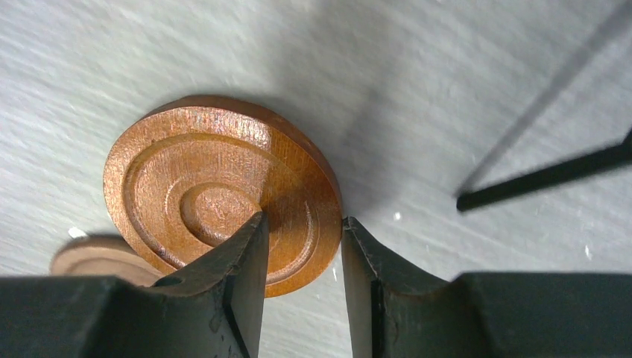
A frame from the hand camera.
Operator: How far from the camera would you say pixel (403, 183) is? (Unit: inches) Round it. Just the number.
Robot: 6
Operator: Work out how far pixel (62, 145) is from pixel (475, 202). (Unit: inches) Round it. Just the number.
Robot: 7
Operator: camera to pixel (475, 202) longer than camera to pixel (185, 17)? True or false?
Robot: true
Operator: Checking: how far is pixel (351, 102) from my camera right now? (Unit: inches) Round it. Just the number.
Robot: 5
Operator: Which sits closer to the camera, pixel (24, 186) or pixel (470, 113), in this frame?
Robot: pixel (470, 113)
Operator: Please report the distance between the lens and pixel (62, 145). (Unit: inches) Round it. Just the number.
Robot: 6
